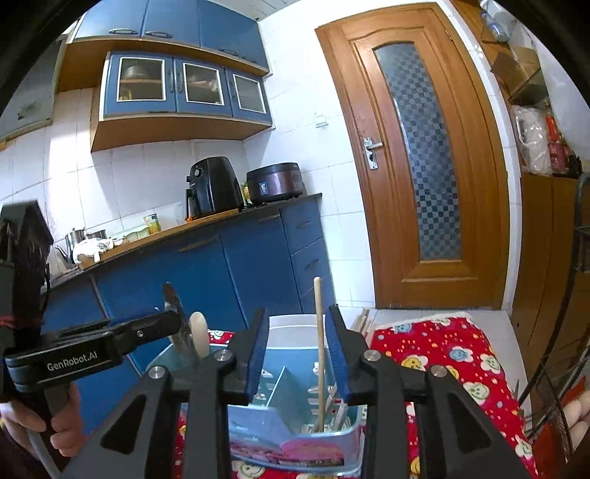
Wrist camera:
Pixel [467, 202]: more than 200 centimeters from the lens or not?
Nope.

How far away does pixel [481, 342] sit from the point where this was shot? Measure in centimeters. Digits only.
23.5

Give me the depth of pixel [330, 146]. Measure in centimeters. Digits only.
121.8

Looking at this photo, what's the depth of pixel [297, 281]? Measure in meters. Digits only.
1.179

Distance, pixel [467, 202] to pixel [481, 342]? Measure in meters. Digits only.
0.999

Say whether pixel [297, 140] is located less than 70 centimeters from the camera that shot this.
Nope.

